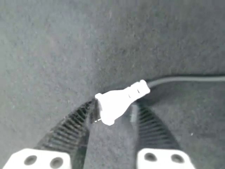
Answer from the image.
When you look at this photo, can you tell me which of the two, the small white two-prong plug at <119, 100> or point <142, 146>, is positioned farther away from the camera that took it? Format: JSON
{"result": "small white two-prong plug at <119, 100>"}
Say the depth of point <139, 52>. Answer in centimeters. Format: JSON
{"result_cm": 10.8}
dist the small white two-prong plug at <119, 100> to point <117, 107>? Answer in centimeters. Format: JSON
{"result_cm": 0.6}
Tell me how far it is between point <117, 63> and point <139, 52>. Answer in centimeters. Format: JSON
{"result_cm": 1.7}
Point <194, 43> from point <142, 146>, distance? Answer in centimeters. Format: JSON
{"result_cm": 6.9}
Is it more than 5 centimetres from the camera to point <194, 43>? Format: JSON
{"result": true}
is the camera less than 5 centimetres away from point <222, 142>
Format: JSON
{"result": false}
